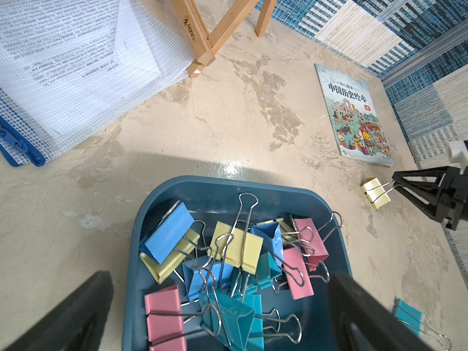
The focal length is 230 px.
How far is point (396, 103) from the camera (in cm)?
74.0
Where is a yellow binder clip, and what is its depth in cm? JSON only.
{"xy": [160, 271], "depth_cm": 19.6}
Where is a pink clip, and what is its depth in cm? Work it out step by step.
Position in the image: (164, 327)
Edge pixels: (147, 326), (183, 323)
Size in the image = sqrt((183 - 147)**2 + (326 - 323)**2) = 36 px
Physical size ~ 3.0 cm
Depth = focal length * physical size / size in the image = 230 * 3.0 / 36 = 19.2 cm
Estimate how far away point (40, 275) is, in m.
0.179
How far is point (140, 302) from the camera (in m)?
0.201
